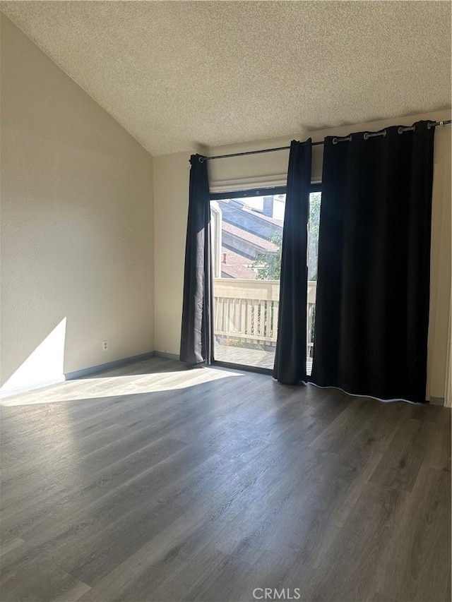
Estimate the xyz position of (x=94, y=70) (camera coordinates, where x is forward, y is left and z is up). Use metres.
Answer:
(3.74, 1.22, 2.14)

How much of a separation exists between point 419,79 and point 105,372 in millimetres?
3946

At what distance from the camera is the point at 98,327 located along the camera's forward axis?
436 centimetres

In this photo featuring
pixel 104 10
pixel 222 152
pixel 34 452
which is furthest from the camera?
pixel 222 152

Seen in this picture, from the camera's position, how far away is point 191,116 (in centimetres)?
407

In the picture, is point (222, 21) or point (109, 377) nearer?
point (222, 21)

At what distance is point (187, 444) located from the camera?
8.70ft

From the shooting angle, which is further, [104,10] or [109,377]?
[109,377]

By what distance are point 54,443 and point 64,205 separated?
7.54 feet

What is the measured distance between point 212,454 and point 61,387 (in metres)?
1.98

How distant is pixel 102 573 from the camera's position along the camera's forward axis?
154cm

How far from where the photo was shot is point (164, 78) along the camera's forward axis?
11.9 feet

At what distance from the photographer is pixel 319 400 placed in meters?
3.51

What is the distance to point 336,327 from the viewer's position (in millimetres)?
3746

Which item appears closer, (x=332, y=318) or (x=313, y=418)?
(x=313, y=418)

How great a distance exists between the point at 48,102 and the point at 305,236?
8.78 feet

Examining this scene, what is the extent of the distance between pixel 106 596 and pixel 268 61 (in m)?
3.51

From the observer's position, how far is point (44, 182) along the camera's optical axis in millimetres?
3713

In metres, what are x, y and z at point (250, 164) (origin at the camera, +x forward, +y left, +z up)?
(4.30, -0.26, 1.46)

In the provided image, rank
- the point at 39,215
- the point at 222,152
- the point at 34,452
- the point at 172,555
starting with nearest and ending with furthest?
the point at 172,555, the point at 34,452, the point at 39,215, the point at 222,152

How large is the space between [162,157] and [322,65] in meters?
2.30

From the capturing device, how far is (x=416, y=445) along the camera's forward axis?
8.70 ft

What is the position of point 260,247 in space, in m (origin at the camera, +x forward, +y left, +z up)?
(4.54, -0.39, 0.60)
